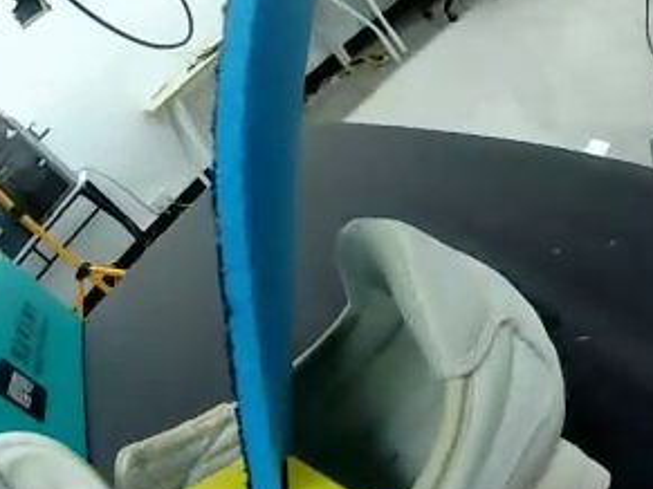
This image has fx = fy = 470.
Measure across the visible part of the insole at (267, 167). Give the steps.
Real size ≈ 1.5 cm
Edge pixels: (214, 163), (299, 170)
Apparent size = √((299 − 214)² + (170 − 163)²) = 85 px
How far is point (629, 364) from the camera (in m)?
0.147
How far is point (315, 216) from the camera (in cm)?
39.5
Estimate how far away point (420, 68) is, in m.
2.317
